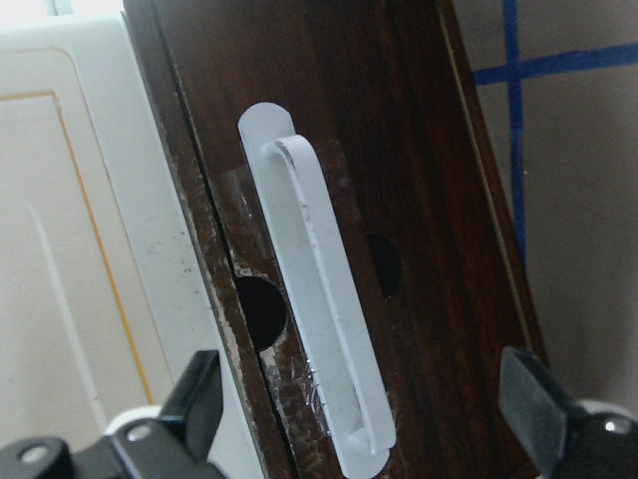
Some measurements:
> Does the extended centerline of the gripper come within 1 inch of the white handle at pixel 282,159? True or false?
False.
> What's the approach distance from the fingertips to the white handle at pixel 282,159?
Approximately 3.0 inches.
